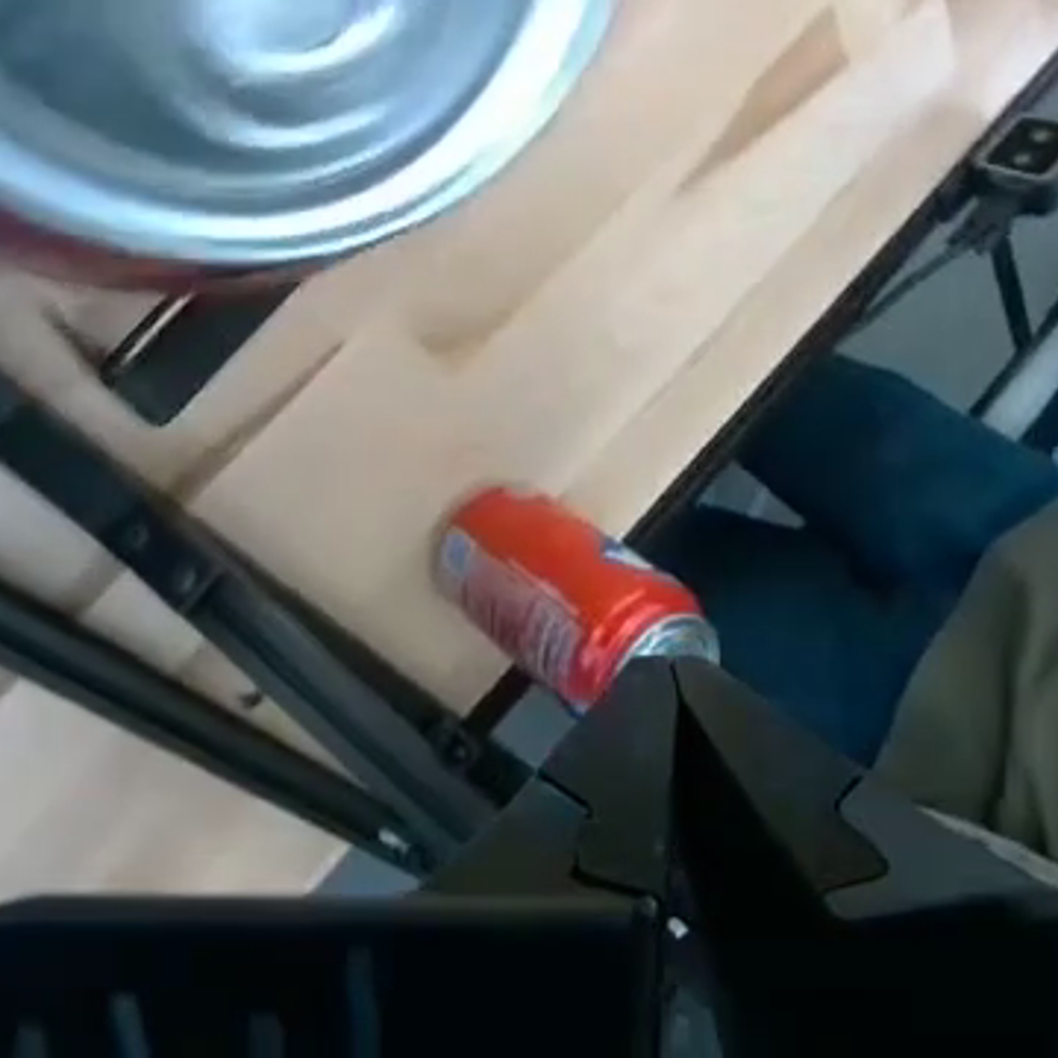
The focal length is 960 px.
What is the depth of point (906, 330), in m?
2.05
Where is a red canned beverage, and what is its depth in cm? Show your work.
Location: (565, 598)
Endpoints: (527, 671), (614, 541)
Size in the image = sqrt((614 - 527)^2 + (671 - 541)^2) = 156 px
Real size ≈ 6.1 cm
Depth = focal length * real size / size in the image = 960 * 6.1 / 156 = 37.5 cm
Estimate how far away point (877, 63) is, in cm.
46.3
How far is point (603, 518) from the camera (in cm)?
47.9
